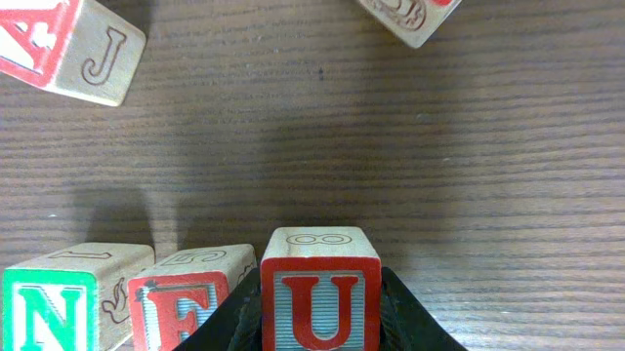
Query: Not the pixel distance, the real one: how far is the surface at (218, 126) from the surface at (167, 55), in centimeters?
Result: 3.2 centimeters
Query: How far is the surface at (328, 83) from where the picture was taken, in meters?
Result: 0.112 meters
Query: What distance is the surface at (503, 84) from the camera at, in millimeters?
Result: 108 millimeters
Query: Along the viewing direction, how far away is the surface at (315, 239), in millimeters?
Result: 94 millimeters
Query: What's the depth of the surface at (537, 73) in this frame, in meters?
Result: 0.107 meters
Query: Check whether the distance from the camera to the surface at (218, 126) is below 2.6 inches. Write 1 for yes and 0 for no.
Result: 0
